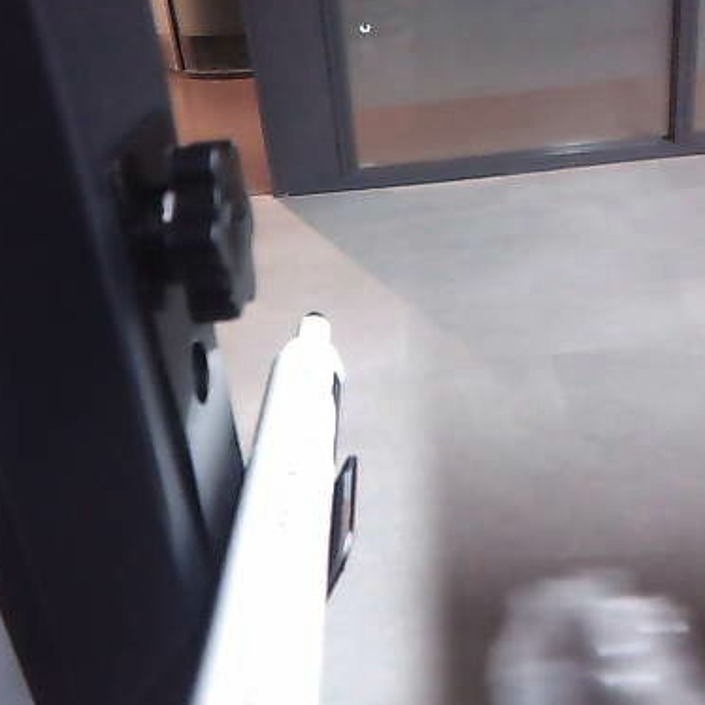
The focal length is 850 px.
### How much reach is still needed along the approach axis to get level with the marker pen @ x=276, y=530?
About 2.7 cm.

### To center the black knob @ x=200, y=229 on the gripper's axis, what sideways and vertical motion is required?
0.5 cm to the left, then 3.8 cm up.

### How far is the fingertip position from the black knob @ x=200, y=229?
About 4.9 cm.

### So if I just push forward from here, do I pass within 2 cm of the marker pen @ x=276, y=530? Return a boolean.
True

